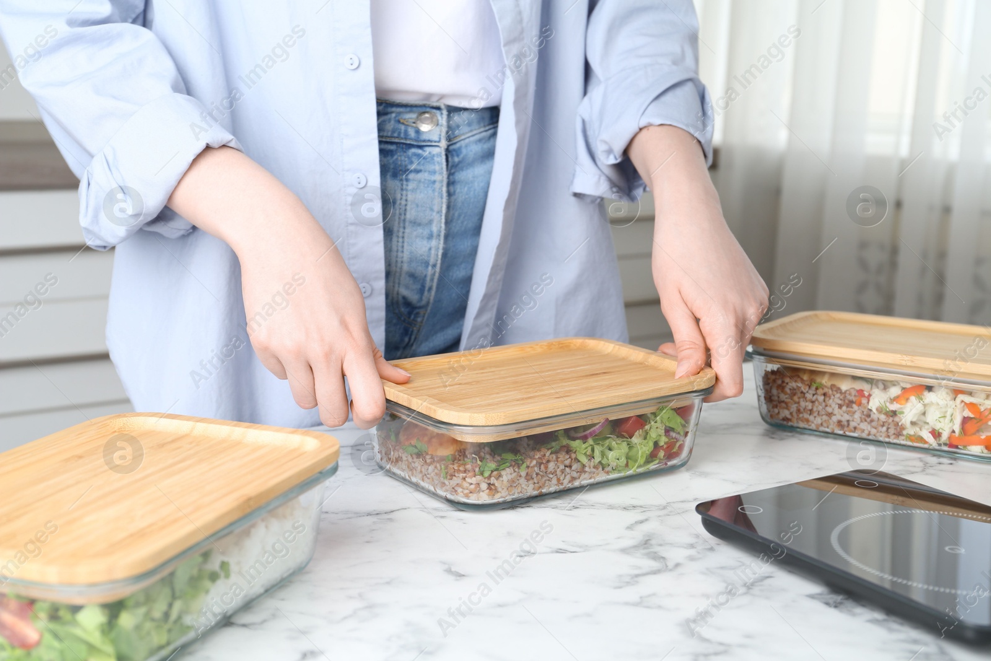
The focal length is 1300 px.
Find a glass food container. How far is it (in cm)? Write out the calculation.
Pixel: (538, 418)
Opposite edges: (375, 436), (711, 391)
Apparent size = √((711 − 375)² + (436 − 391)²) = 339 px
Physical size ≈ 21.7 cm
Distance = focal length × physical size / apparent size = 1300 × 21.7 / 339 = 83.2 cm
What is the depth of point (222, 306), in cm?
98.9
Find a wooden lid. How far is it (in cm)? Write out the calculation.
Pixel: (537, 381)
Opposite edges: (386, 391), (710, 370)
Apparent size = √((710 − 386)² + (391 − 370)²) = 325 px
Physical size ≈ 21.8 cm
Distance = focal length × physical size / apparent size = 1300 × 21.8 / 325 = 87.2 cm
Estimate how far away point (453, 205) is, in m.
1.060
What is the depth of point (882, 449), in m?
0.937
